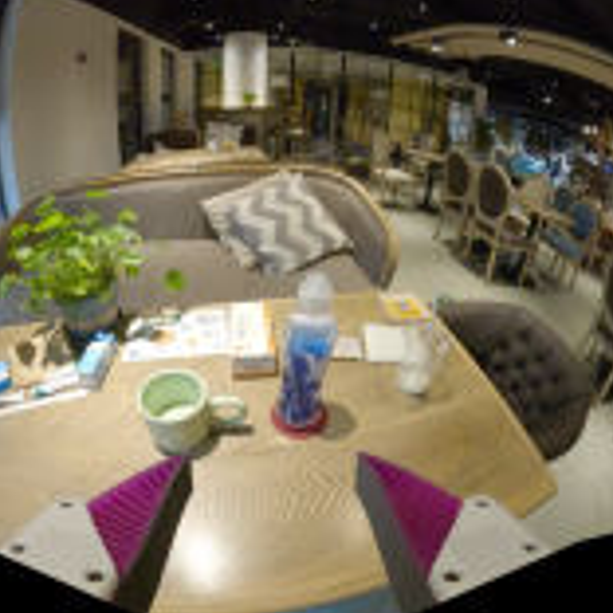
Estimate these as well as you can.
is the spot at (131, 328) further away than 0.3 metres from cam
Reply YES or NO.

YES

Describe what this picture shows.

A gripper with two magenta-lined fingers reaches toward a wooden table holding a mug, a bottle, a potted plant and some small boxes and papers, in a café-like room with sofas and chairs.

how far away is the green cup at (178, 402) from the camera in this shot
I need it in metres. Number only.

0.50

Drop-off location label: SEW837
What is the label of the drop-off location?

The drop-off location label is SEW837.

What distance separates the spot at (548, 304) from the wooden table at (269, 501), in metres? Number only.

3.06

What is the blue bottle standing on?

It is standing on a red round base on the wooden table.

